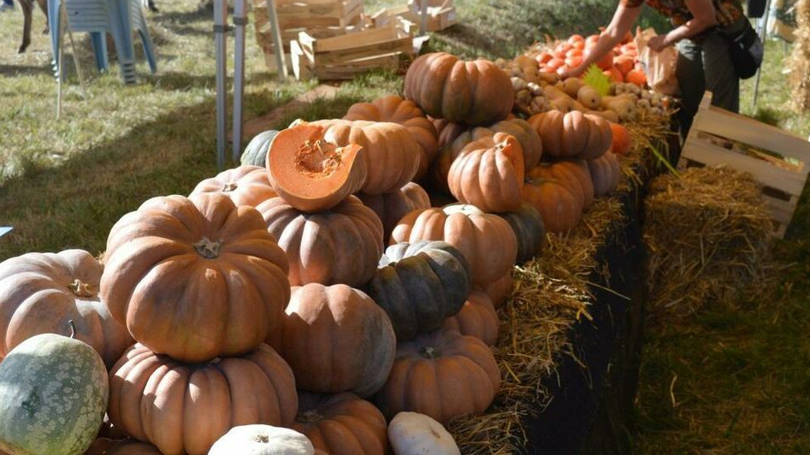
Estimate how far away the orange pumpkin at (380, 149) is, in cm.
316.0
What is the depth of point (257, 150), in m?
3.342
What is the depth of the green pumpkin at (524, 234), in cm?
338.9
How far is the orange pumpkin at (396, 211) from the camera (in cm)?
325.6
